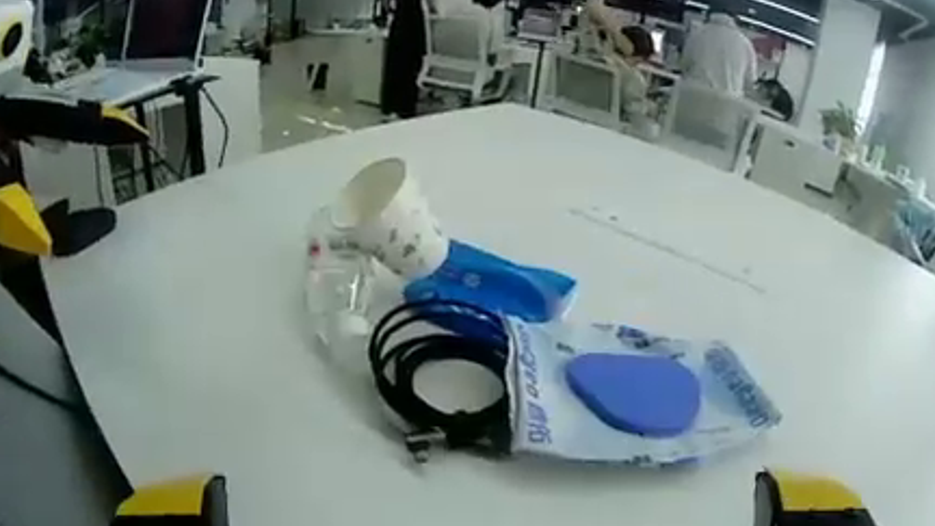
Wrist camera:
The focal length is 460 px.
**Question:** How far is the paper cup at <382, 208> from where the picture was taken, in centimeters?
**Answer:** approximately 32.8 centimeters

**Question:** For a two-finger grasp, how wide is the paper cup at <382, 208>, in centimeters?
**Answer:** approximately 6.1 centimeters

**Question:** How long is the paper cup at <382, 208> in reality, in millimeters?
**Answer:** approximately 97 millimeters

